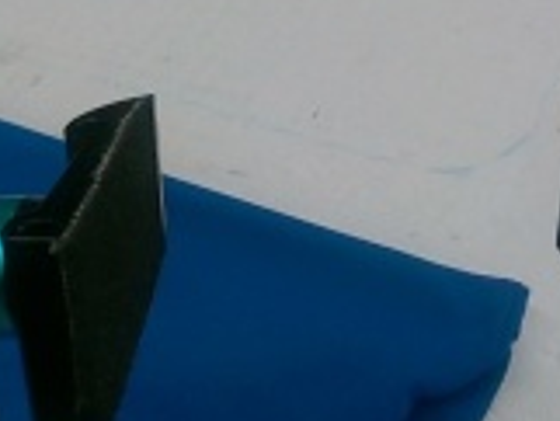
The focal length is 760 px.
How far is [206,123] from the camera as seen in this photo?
0.935 ft

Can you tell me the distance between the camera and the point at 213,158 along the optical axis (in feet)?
0.89

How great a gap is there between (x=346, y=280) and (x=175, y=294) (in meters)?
0.05

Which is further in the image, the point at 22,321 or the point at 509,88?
the point at 509,88

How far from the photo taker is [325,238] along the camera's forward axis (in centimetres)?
22.7

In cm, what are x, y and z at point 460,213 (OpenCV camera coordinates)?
(5.7, 0.1, 23.9)

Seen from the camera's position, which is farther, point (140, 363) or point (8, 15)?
point (8, 15)

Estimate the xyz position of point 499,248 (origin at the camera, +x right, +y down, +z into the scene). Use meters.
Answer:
(0.066, 0.011, 0.228)

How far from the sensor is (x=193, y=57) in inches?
12.41

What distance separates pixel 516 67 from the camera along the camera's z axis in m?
0.28

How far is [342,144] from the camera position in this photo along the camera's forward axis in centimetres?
26.8

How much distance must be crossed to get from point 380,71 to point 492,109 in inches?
1.85

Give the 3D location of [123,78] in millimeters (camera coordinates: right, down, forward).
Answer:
(-65, -55, 313)

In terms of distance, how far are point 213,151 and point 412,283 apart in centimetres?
9.7

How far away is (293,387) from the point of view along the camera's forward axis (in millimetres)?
199

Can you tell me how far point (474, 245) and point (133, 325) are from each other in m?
0.16

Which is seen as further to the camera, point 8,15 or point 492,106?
point 8,15

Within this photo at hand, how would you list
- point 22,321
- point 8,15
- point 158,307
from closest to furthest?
point 22,321
point 158,307
point 8,15

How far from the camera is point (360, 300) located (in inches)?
8.30

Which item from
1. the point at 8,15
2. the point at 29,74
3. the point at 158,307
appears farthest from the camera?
the point at 8,15

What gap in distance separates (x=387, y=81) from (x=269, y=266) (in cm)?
10.1

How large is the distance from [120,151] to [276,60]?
0.22 meters

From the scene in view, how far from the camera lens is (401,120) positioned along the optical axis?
0.27 metres
